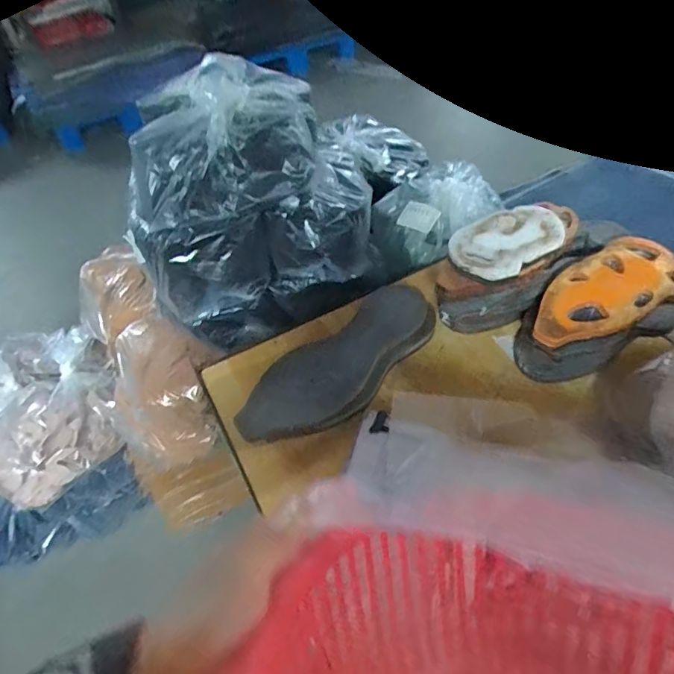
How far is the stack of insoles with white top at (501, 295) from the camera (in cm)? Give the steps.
Edge pixels: (565, 207), (449, 328)
Physical size ~ 23.7 cm
Apparent size = sqrt((565 - 449)**2 + (328 - 207)**2) = 168 px
Focal length ~ 480 px
Depth = focal length * physical size / apparent size = 480 * 23.7 / 168 = 67.7 cm
